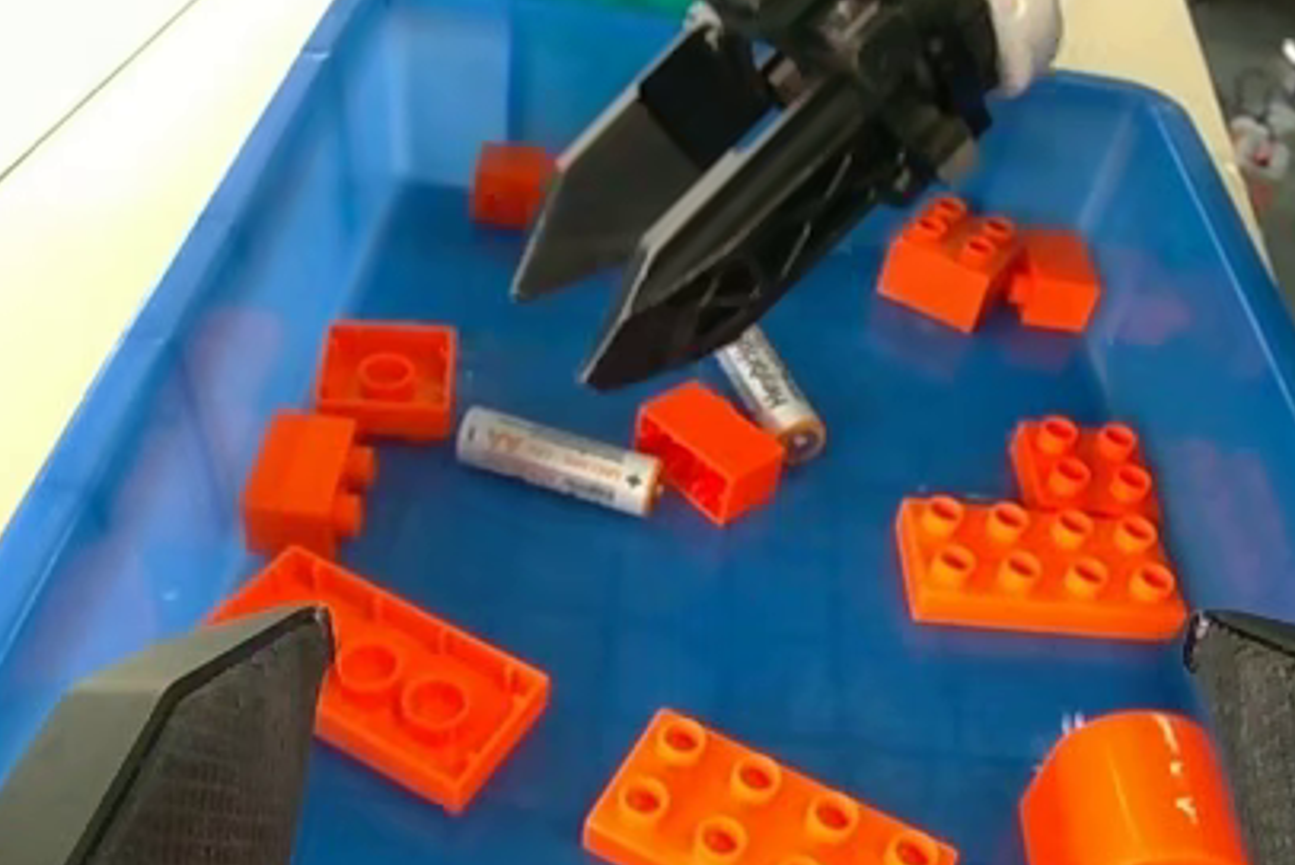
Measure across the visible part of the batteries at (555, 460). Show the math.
Real size: about 4.5 cm
Edges: (457, 431), (655, 490)
Size in pixels = sqrt((655 - 457)^2 + (490 - 431)^2) = 207 px
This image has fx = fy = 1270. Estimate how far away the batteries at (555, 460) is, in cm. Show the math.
Distance from the camera = focal length * real size / size in pixels = 1270 * 4.5 / 207 = 27.6 cm
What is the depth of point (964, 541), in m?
0.274
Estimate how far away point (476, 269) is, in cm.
33.4
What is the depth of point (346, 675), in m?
0.224
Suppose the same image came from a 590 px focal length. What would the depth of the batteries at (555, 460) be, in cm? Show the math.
Distance from the camera = focal length * real size / size in pixels = 590 * 4.5 / 207 = 12.8 cm
